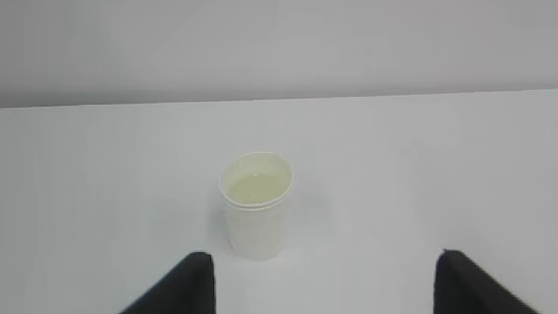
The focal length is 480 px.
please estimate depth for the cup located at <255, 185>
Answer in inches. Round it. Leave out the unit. 17
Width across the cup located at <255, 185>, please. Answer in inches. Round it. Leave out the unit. 2
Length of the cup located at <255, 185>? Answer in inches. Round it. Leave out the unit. 4
